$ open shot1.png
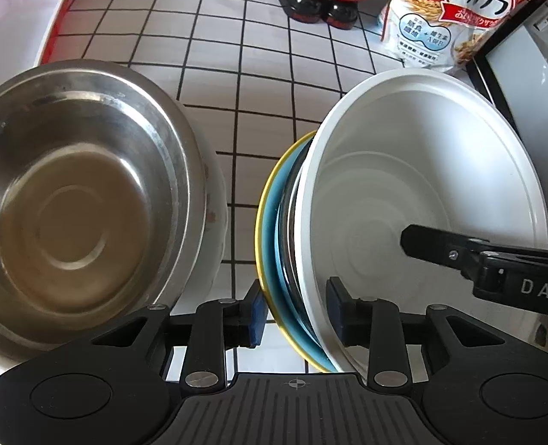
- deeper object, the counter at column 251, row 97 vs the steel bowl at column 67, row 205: The counter
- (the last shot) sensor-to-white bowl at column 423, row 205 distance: 16.5 cm
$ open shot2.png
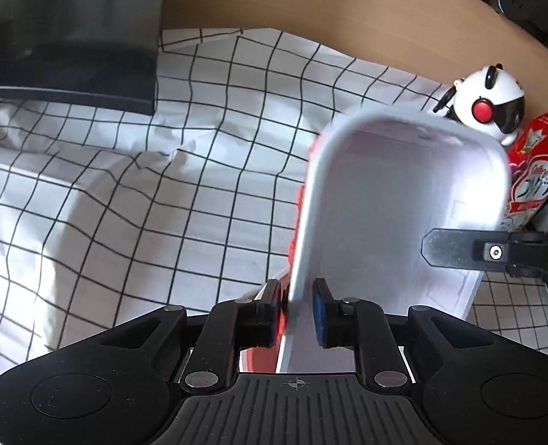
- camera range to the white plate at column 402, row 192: 15.3 cm
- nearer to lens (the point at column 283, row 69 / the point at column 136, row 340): The point at column 136, row 340
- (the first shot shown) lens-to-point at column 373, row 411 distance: 5.1 cm
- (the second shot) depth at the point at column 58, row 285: 23.7 cm
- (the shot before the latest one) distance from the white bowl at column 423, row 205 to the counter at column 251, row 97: 15.8 cm
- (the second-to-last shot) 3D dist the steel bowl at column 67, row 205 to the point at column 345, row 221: 16.9 cm
